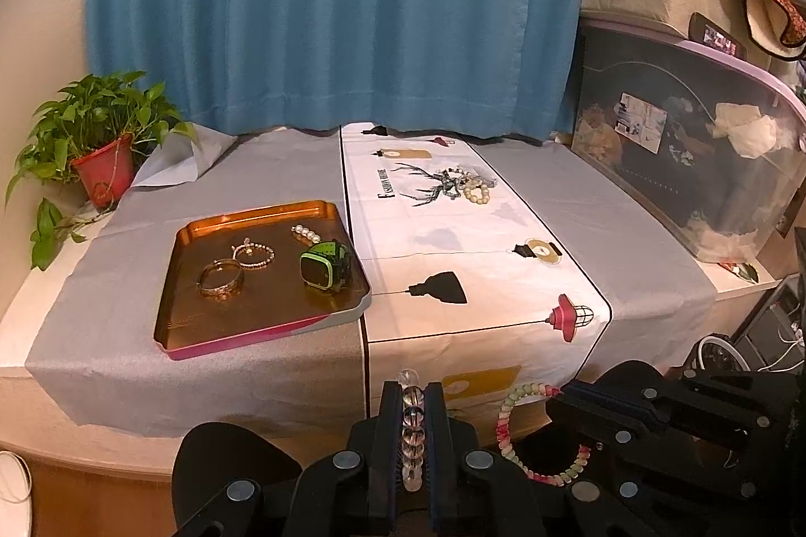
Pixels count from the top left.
Input: If the fingers spread to 3 inches, is the green watch too wide for them?
A: Yes B: No
Output: B
Input: Horizontal centring check: should the copper tray located at (x=274, y=305) move left or right, with the camera held still?
A: right B: left
Output: A
Input: How must the copper tray located at (x=274, y=305) translate in the camera frame (left/right, up/down, forward/back) to arrive where the green watch located at (x=324, y=262) is?
A: left by 2.4 inches / down by 1.8 inches / back by 0.1 inches B: right by 2.4 inches / down by 1.8 inches / back by 0.1 inches C: right by 2.4 inches / up by 1.8 inches / back by 0.1 inches D: left by 2.4 inches / up by 1.8 inches / back by 0.1 inches
Output: C
